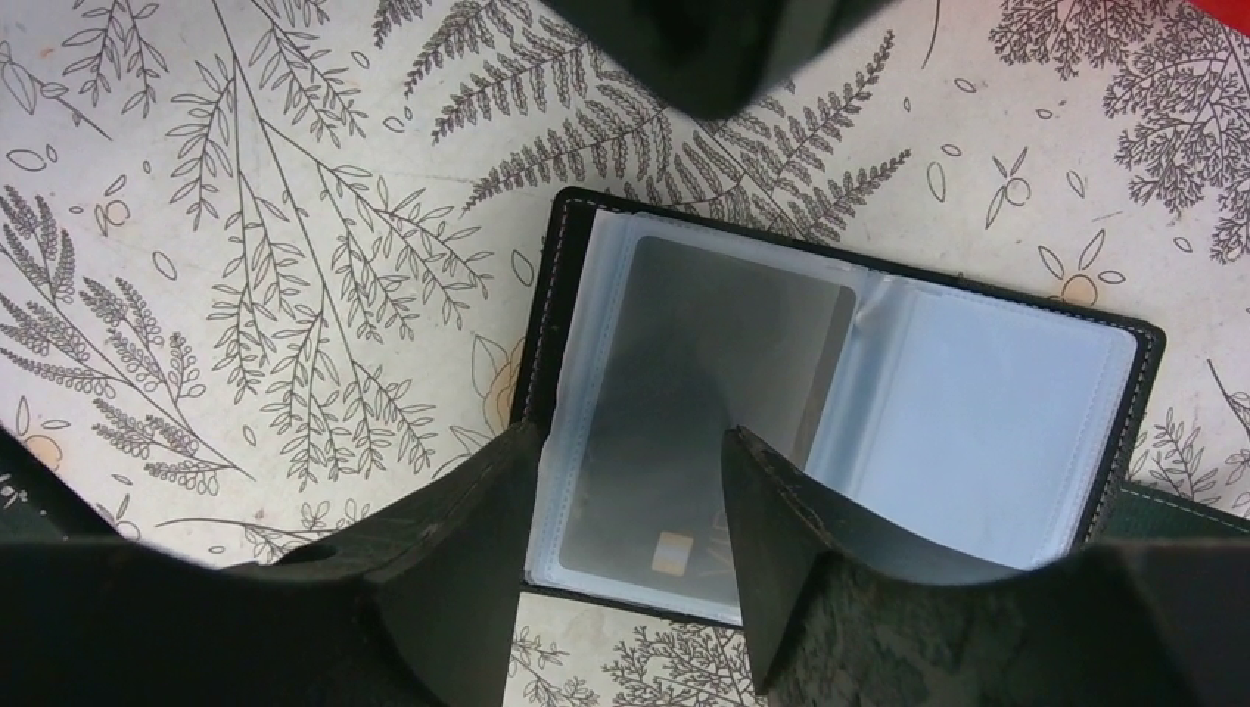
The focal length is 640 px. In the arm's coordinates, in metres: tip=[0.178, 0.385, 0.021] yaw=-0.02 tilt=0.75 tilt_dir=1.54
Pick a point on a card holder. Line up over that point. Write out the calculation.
Card holder: at (944, 394)
Where the gripper would land: (627, 424)
Error right in the picture ≈ 0.083 m
Error up in the picture ≈ 0.008 m
Picture right, in the arm's axes = (cos(yaw), sin(yaw)) = (cos(-0.02), sin(-0.02)) = (1.000, -0.020)
Picture up, in the arm's axes = (-sin(yaw), cos(yaw)) = (0.020, 1.000)
Move = error right × picture right + error up × picture up = 0.083 × (1.000, -0.020) + 0.008 × (0.020, 1.000) = (0.083, 0.006) m
Goal = tip + move = (0.178, 0.385) + (0.083, 0.006) = (0.261, 0.391) m
Length of the move = √(0.083² + 0.006²) = 0.083 m
Already lined up (within 0.02 m)? 0.083 ≥ 0.02, so no
